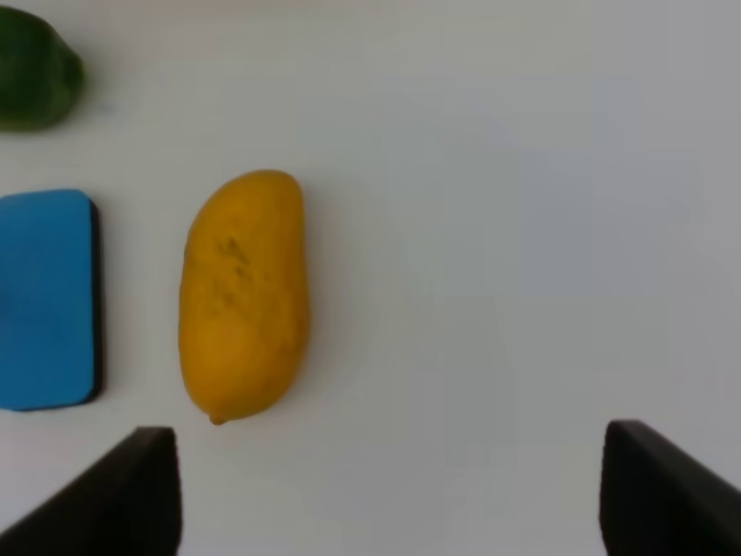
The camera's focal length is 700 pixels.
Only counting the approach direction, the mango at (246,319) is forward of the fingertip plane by 18.1 centimeters.
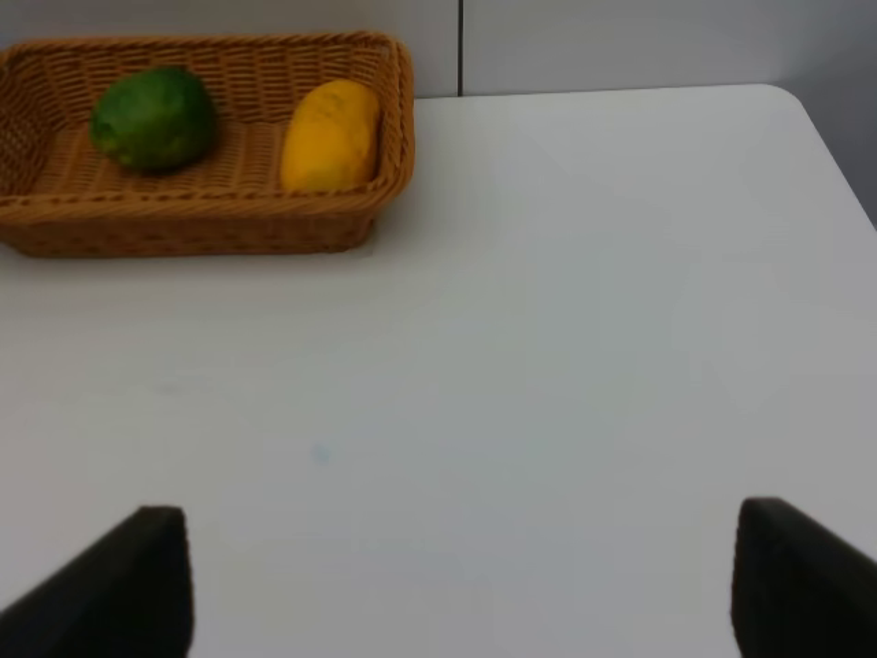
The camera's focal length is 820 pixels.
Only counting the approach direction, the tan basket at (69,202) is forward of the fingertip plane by 37.7 centimeters.
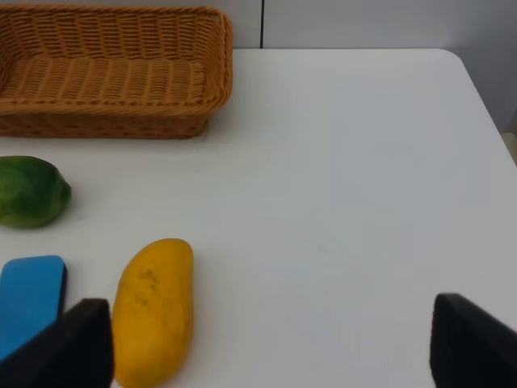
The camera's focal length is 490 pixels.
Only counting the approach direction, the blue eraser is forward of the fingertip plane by 24.6 centimeters.
